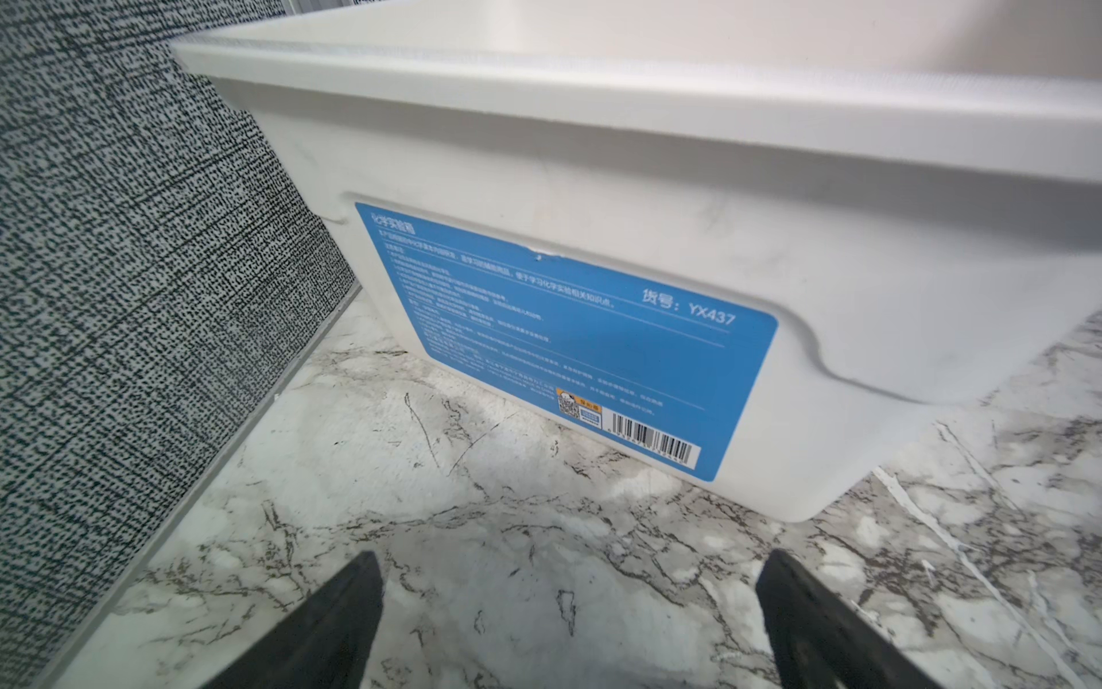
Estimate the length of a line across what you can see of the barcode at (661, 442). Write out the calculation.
Actual size ~ 4.2 cm
Opposite edges: (609, 421), (695, 457)
Size in the image = sqrt((695 - 609)**2 + (457 - 421)**2) = 93 px
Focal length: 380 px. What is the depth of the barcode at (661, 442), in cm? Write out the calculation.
Distance from the camera = focal length * actual size / size in the image = 380 * 4.2 / 93 = 17.2 cm
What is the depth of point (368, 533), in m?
0.194
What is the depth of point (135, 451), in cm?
24.2
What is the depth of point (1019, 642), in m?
0.151
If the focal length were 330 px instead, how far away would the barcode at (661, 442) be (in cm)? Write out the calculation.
Distance from the camera = focal length * actual size / size in the image = 330 * 4.2 / 93 = 14.9 cm
